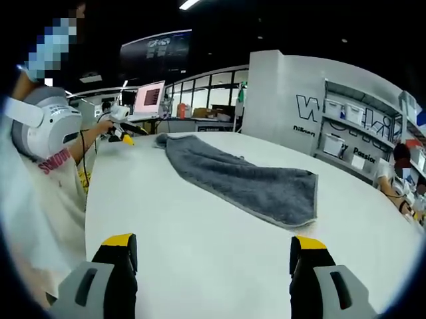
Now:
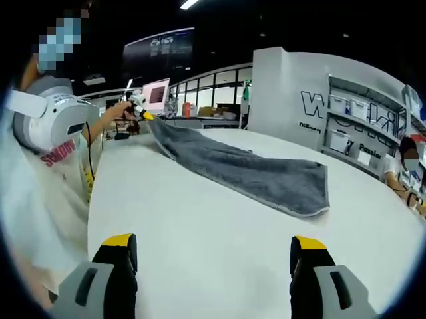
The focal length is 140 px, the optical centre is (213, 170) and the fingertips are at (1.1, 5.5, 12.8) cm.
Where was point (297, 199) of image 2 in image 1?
[284, 209]
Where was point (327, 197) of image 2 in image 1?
[315, 207]
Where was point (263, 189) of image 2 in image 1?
[251, 199]
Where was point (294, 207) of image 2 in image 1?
[280, 217]
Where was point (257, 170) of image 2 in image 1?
[247, 179]
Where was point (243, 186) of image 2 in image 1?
[232, 195]
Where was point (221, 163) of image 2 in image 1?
[212, 171]
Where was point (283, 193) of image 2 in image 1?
[271, 202]
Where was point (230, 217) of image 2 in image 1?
[218, 227]
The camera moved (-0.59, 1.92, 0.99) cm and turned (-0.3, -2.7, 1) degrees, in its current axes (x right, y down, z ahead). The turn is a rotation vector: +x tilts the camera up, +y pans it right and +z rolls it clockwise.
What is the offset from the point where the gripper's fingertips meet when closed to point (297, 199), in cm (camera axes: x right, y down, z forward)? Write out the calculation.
In image 1: (284, 209)
Lens distortion: too large to triangulate
Depth ≈ 23.5 cm
Right of the camera ≈ 16.4 cm
Down from the camera ≈ 5.7 cm
Offset = (right, down, depth) − fingertips = (16.4, 5.7, 23.5) − (1.1, 5.5, 12.8) = (15.3, 0.2, 10.7) cm
Between the fingers? no
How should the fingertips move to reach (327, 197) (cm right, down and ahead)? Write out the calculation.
In image 1: (315, 207)
Lens distortion: too large to triangulate
Depth ≈ 23.3 cm
Right of the camera ≈ 25.6 cm
Down from the camera ≈ 6.1 cm
Offset = (right, down, depth) − fingertips = (25.6, 6.1, 23.3) − (1.1, 5.5, 12.8) = (24.5, 0.6, 10.5) cm
Between the fingers? no
